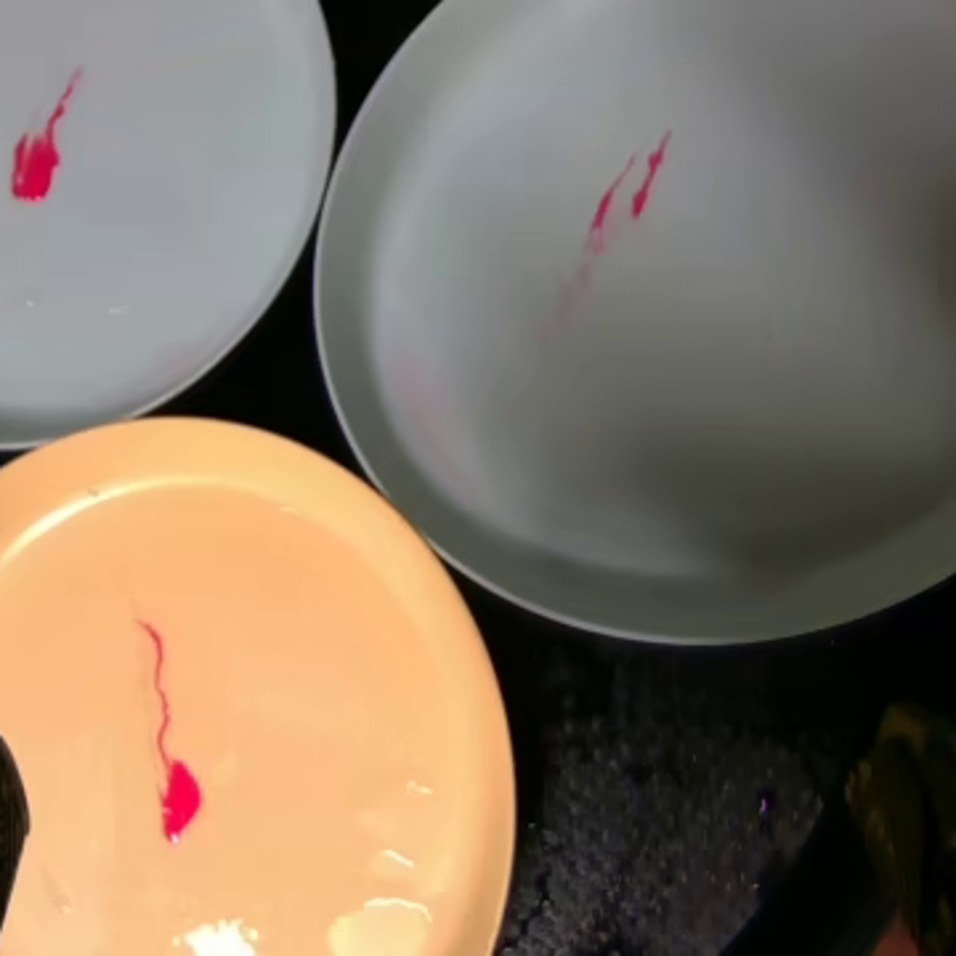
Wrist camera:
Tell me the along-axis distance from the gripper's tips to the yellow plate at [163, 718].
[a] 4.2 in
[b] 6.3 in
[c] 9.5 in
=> a
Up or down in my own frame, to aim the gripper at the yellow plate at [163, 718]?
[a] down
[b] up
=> a
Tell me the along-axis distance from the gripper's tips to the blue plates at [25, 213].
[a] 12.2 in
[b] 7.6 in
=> b
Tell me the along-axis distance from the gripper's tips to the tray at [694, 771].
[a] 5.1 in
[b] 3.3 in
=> b
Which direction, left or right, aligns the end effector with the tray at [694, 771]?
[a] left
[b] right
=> b
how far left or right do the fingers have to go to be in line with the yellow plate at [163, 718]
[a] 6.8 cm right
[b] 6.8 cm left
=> b
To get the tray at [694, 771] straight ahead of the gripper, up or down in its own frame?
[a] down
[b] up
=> a
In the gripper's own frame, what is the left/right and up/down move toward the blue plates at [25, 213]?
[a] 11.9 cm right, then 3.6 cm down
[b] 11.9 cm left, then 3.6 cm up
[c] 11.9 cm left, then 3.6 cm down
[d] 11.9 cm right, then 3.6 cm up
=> b
